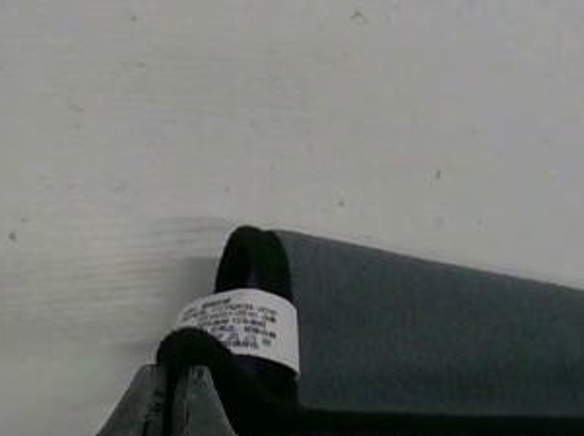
What's the extra depth of the spot at pixel (257,152) beyond the white label at (241,324)?
(a) 10.3cm
(b) 18.7cm
(a)
Is the spot at pixel (86,53) nearer to the camera than the spot at pixel (491,84), or the other way round?
(a) the spot at pixel (491,84)
(b) the spot at pixel (86,53)
(b)
I need the actual distance from the white label at (241,324) to the spot at pixel (257,152), not the on-screen one.
(a) 21.5cm
(b) 6.0cm
(c) 11.4cm
(c)
Find the depth of the spot at pixel (369,30).
(a) 14.7cm
(b) 3.4cm
(c) 7.1cm
(d) 30.6cm
(d)
Distance between the spot at pixel (466,62) and the spot at pixel (369,30) please
(a) 9.1cm
(b) 4.5cm
(b)
Camera distance of the spot at pixel (22,132)?
(a) 57.1cm
(b) 37.4cm
(c) 24.6cm
(d) 16.1cm
(c)
